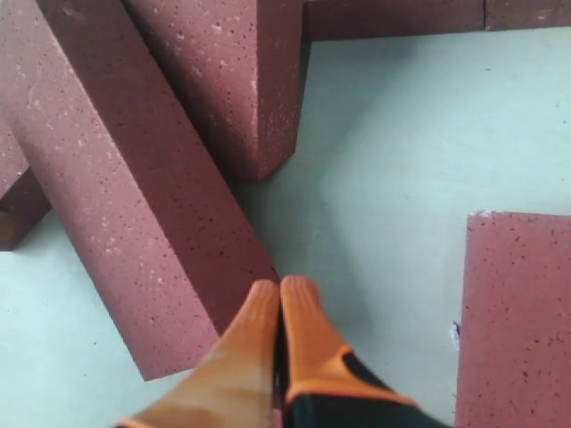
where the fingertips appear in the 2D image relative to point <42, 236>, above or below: Below.
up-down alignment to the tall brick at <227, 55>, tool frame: Up: 6 centimetres.
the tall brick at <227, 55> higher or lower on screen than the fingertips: Higher.
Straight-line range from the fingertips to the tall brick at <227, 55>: 17 centimetres.
